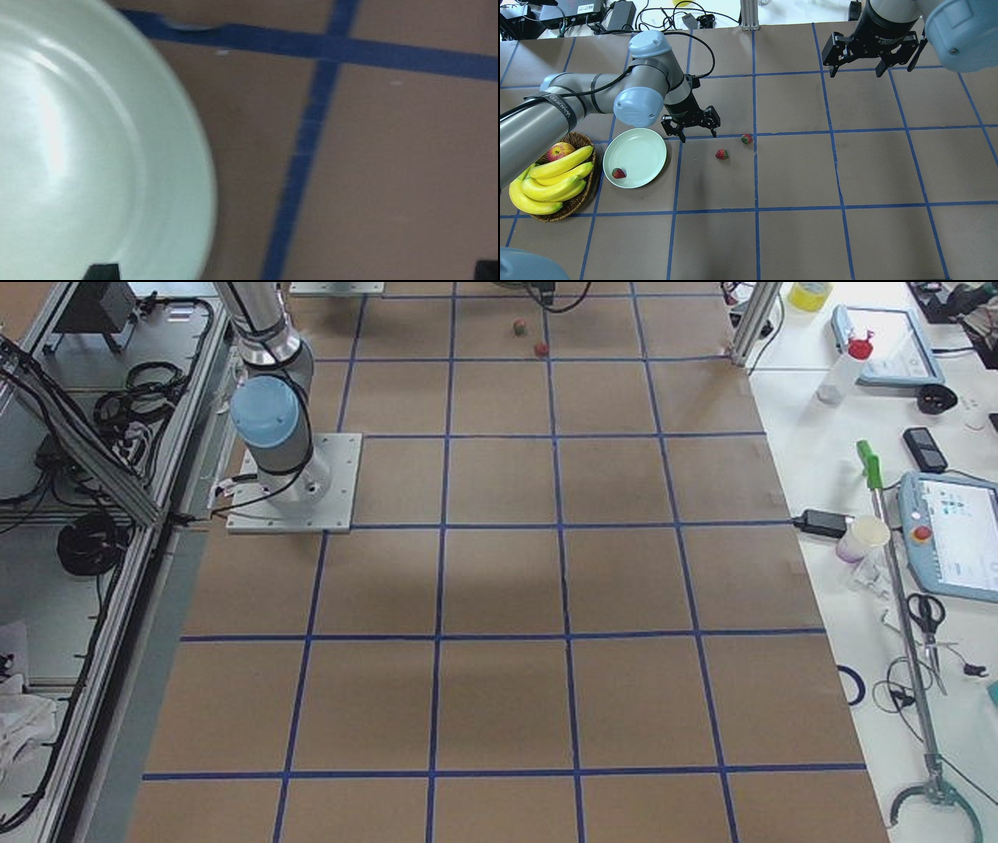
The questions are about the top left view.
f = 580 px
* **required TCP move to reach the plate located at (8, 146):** left by 4.1 inches, up by 0.8 inches and forward by 2.4 inches
